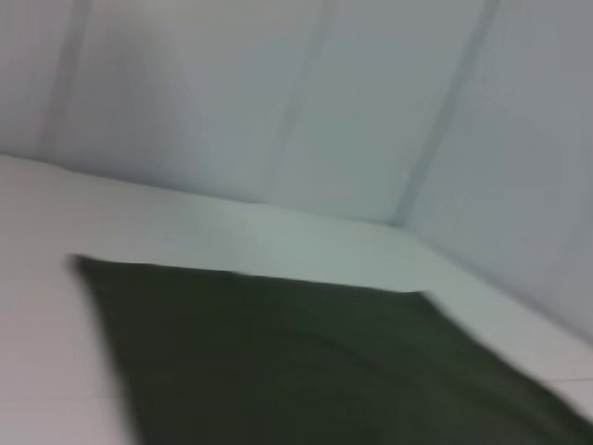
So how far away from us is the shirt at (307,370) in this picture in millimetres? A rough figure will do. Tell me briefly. About 521 millimetres.
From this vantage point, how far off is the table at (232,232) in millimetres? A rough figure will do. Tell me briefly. 846 millimetres from the camera.
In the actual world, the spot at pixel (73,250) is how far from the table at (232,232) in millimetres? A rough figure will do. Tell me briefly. They're about 275 millimetres apart.
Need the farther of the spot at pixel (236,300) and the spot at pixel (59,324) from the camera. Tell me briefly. The spot at pixel (236,300).
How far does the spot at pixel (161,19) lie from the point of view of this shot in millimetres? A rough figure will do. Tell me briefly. About 871 millimetres from the camera.
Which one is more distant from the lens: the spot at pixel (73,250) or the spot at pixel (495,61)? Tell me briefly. I think the spot at pixel (495,61).
